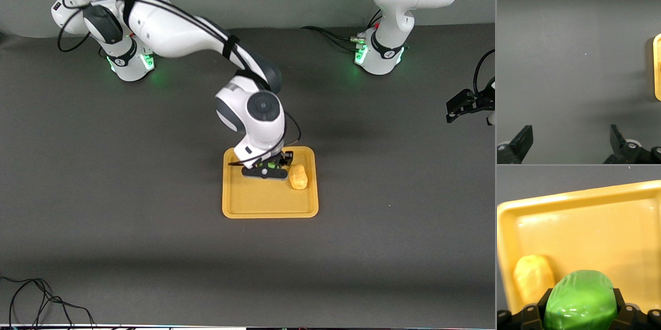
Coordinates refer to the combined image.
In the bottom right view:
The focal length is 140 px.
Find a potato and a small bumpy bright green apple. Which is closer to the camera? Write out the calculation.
Potato: at (533, 276), depth ≈ 25.0 cm
Small bumpy bright green apple: at (579, 306), depth ≈ 10.9 cm
Depths: 10.9 < 25.0
Closer: small bumpy bright green apple
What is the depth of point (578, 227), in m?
0.280
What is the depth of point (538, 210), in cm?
27.1
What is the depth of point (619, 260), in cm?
28.4
